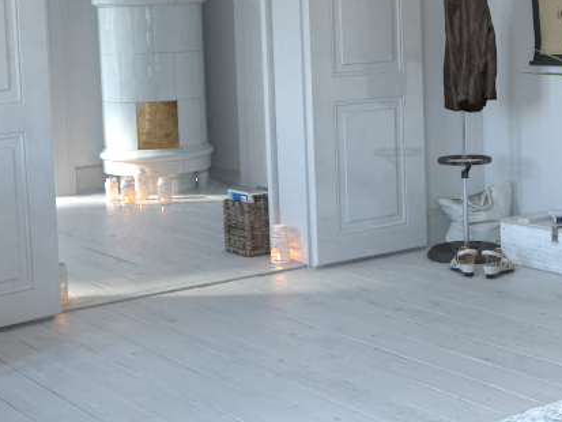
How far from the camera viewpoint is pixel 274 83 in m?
5.78

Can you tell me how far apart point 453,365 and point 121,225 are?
3.27 meters

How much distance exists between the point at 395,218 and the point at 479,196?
0.50 metres

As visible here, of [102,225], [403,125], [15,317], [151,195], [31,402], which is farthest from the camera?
[151,195]

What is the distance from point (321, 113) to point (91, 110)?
124 inches

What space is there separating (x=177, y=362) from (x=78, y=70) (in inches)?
170

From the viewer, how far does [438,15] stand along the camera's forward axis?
596 centimetres

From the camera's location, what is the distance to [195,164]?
8.04 meters

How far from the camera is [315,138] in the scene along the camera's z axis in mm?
5508

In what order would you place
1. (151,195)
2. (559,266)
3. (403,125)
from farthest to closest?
(151,195), (403,125), (559,266)

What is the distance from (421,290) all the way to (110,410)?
1.80 m

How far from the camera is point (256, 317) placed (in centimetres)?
480

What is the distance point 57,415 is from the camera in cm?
374

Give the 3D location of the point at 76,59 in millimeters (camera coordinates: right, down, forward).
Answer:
(-1390, -1033, 8154)

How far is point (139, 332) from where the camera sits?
4649 millimetres

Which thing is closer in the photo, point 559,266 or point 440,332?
point 440,332

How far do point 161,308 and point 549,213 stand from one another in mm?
1847

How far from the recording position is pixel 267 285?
535 centimetres

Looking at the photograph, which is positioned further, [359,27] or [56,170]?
[56,170]

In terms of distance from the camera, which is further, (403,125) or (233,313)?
(403,125)

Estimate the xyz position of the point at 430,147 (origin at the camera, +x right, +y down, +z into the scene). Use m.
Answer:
(0.75, -0.32, 6.02)

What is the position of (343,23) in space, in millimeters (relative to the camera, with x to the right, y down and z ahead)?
(289, -864, 5523)

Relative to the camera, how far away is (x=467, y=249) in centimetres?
533
